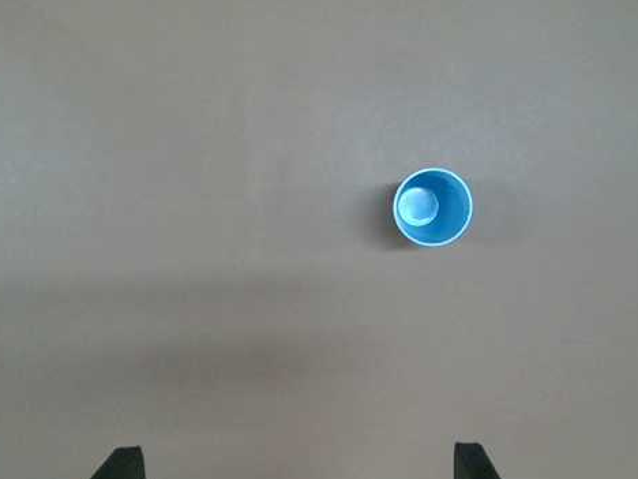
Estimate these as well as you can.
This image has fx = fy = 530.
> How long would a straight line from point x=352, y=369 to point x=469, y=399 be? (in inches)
6.0
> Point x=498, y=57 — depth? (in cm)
62.3
